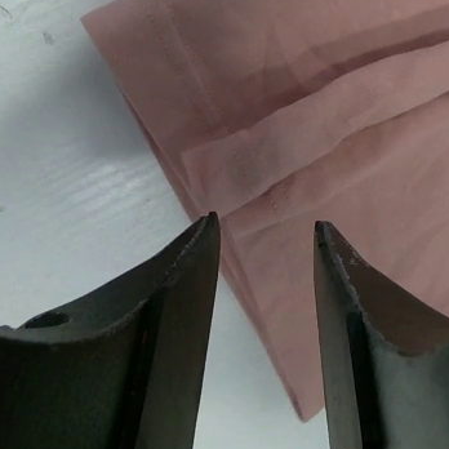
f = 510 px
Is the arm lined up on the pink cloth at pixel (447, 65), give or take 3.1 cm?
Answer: No.
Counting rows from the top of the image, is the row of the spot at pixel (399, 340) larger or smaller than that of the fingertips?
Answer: The row number is larger for the spot at pixel (399, 340).
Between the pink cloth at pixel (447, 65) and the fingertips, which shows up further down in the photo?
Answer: The fingertips are further down in the photo.
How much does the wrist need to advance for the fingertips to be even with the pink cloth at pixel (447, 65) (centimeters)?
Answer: I'd say 8.1 cm.
